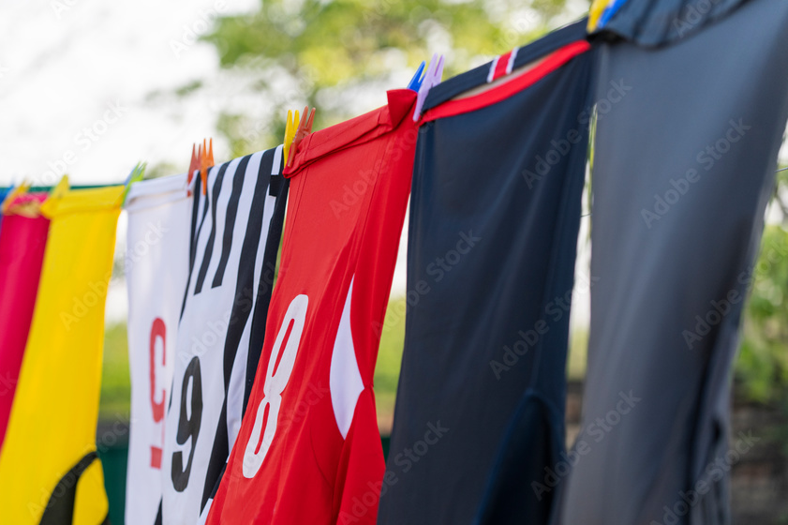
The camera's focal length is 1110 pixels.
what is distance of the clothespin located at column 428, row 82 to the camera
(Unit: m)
1.28 m
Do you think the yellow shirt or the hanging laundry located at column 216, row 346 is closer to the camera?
The hanging laundry
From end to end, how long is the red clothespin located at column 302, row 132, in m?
0.08 m
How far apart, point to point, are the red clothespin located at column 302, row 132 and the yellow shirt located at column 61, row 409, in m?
0.60 m
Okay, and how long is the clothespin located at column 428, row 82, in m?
0.08 m
